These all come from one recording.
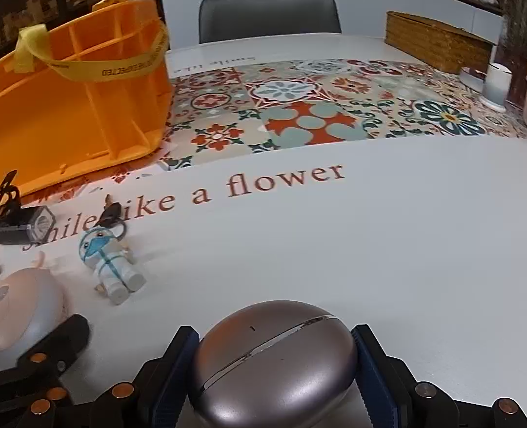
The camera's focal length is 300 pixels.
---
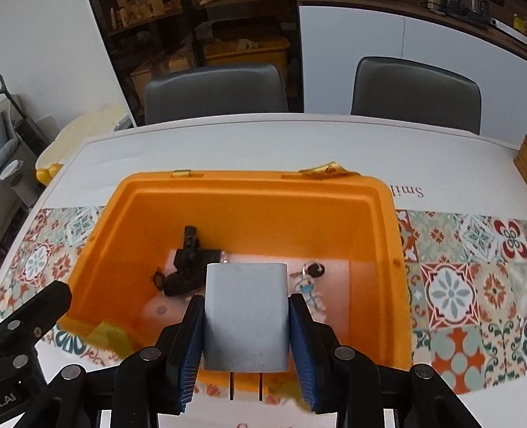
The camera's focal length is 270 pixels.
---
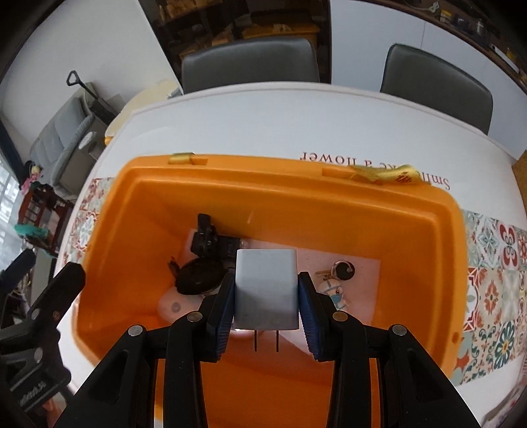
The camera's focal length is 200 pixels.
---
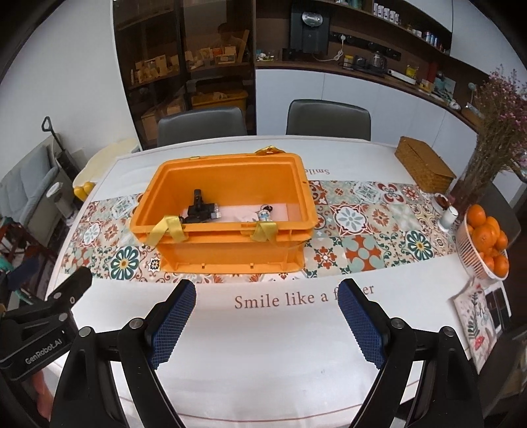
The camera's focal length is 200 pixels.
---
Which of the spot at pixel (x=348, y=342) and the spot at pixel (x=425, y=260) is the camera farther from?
Looks like the spot at pixel (x=425, y=260).

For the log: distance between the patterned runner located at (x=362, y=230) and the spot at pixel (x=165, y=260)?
~44.6 cm

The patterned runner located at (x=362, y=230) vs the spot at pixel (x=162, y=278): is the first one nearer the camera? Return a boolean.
false

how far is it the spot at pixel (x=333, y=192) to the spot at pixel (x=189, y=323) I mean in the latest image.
About 47.6 cm, straight-line.

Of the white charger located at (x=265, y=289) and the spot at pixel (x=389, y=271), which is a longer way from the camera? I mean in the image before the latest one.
Probably the spot at pixel (x=389, y=271).

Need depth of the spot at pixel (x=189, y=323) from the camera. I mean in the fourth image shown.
About 31.9 cm.

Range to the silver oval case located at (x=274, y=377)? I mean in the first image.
Its depth is about 8.1 cm.

